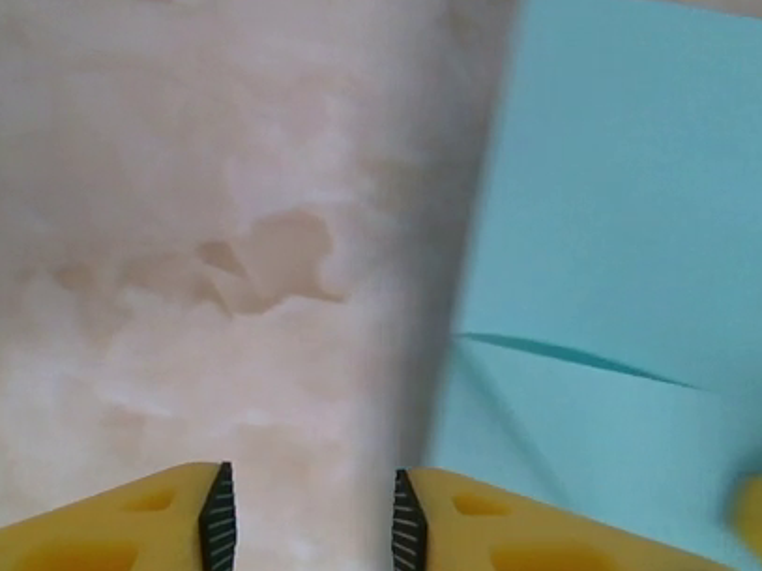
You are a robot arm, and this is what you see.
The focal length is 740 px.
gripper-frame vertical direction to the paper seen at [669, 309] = Down.
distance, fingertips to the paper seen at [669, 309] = 12.2 cm.
